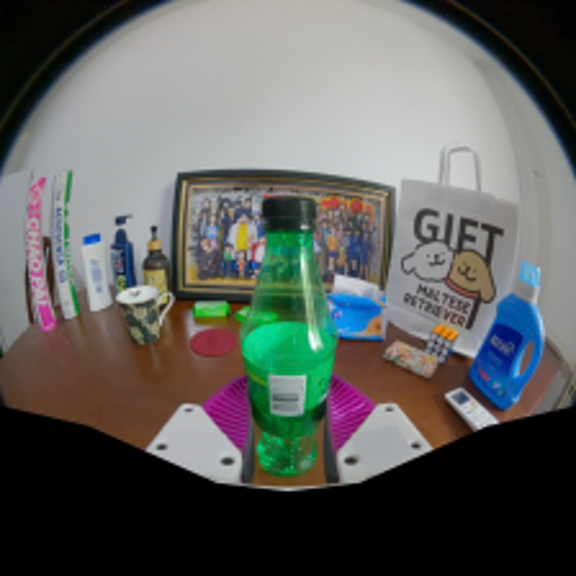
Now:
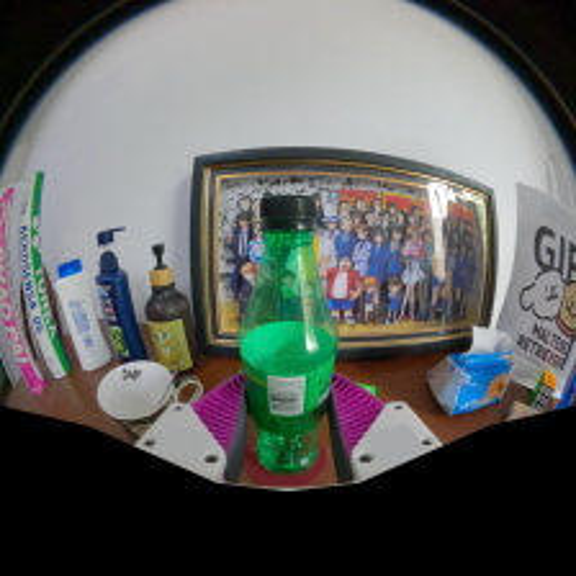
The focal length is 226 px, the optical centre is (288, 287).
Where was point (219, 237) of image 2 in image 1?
[189, 224]
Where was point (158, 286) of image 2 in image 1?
[152, 250]
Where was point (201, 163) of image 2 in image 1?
[181, 177]
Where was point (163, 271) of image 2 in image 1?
[156, 241]
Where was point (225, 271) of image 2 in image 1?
[191, 244]
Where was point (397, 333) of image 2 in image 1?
hidden
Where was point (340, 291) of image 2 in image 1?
[260, 257]
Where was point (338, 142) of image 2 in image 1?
[269, 162]
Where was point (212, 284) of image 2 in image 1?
[183, 252]
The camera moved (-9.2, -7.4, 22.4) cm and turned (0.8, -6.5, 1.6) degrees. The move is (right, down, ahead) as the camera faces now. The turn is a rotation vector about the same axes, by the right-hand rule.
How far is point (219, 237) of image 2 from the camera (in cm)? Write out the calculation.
In image 1: (189, 224)
Lens distortion: too large to triangulate
Estimated depth ≈ 35.6 cm
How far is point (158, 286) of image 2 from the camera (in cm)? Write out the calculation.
In image 1: (152, 250)
Lens distortion: too large to triangulate
Estimated depth ≈ 28.5 cm
